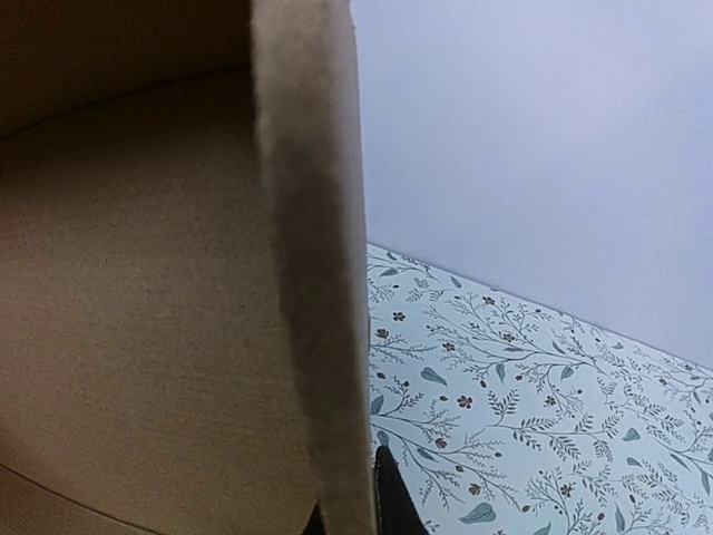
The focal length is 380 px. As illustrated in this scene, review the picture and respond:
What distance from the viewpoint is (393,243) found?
59.6cm

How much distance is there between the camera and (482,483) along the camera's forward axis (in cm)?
29.0

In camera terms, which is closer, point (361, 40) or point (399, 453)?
point (399, 453)

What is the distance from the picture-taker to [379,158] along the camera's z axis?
0.541 metres

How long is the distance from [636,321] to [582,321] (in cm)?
9.2

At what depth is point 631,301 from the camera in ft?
1.518

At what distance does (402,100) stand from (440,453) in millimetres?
432

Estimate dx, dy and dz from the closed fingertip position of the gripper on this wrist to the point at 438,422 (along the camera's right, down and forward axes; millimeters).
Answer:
(77, 101, 251)

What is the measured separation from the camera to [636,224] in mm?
415

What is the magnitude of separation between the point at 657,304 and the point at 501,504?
1.291ft

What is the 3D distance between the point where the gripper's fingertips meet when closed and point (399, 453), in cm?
25.0

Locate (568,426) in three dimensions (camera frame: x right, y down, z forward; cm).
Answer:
(22.9, 17.5, 34.5)

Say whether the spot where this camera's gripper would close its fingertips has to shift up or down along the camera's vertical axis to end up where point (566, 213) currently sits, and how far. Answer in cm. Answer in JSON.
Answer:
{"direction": "up", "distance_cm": 12.3}

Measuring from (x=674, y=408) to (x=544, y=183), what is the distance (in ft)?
1.195

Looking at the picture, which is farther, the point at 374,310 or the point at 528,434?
the point at 374,310

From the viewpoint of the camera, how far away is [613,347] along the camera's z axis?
0.463 m

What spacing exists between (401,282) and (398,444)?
10.06 inches

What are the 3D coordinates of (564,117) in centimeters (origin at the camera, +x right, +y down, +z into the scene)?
(25.8, -18.5, 40.3)

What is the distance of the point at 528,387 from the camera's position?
39.2 cm

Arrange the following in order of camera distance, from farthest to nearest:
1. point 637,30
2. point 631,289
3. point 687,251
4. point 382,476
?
point 631,289
point 687,251
point 637,30
point 382,476

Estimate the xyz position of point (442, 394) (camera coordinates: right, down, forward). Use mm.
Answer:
(88, 134, 376)

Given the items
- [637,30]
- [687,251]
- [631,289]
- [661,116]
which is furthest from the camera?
[631,289]

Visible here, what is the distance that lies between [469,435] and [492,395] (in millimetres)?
63

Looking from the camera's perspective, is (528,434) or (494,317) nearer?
(528,434)

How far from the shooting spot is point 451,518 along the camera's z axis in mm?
259

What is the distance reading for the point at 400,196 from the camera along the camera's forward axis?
55.4cm
